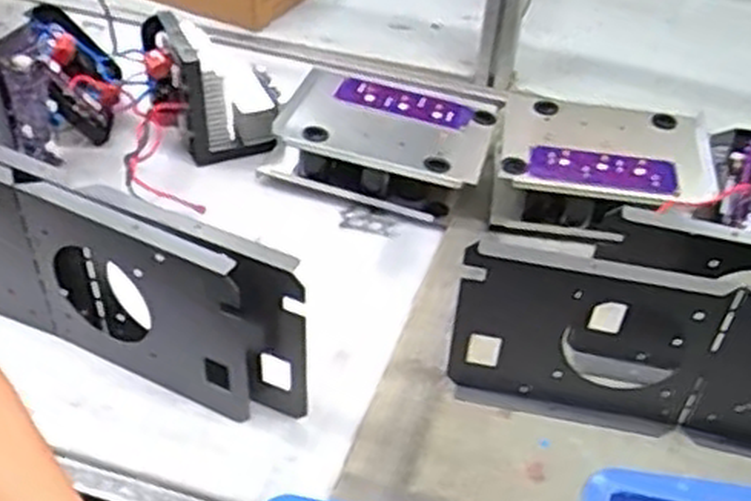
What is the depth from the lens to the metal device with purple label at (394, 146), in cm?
86.4
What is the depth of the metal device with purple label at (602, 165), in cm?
85.7
